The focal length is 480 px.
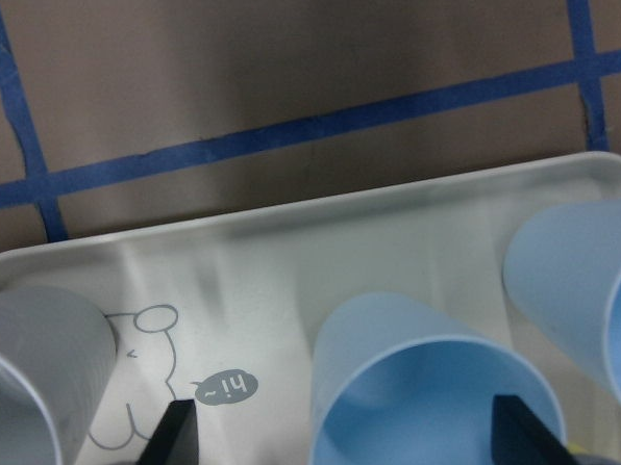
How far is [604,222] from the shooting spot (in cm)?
15.6

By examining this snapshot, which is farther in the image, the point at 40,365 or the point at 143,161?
the point at 143,161

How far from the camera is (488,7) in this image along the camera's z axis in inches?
8.10

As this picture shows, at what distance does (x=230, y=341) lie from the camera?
0.705ft

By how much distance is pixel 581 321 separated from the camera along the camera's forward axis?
0.147 metres

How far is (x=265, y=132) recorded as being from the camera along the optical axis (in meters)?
0.205

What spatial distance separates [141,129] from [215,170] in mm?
34

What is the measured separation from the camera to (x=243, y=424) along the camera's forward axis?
221 millimetres

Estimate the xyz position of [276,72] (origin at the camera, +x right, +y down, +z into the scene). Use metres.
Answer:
(-0.014, -0.067, 0.201)

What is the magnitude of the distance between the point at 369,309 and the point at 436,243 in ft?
0.163

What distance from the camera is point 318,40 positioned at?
20.1cm

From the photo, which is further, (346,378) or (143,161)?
(143,161)

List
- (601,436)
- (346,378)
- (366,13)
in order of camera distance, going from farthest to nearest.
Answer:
1. (601,436)
2. (366,13)
3. (346,378)

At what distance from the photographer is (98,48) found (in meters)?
0.193

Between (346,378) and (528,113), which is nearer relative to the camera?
(346,378)

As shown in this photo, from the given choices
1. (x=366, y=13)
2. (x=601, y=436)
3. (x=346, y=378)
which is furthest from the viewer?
(x=601, y=436)

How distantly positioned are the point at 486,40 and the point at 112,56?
0.156 meters

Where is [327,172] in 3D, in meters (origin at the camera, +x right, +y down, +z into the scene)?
(0.007, -0.026, 0.209)

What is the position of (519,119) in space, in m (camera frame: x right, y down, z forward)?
(0.092, -0.050, 0.214)

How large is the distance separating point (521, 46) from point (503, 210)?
71 millimetres

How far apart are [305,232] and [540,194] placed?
104 mm

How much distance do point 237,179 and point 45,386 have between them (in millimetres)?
107

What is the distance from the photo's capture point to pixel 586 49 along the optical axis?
21.2 cm
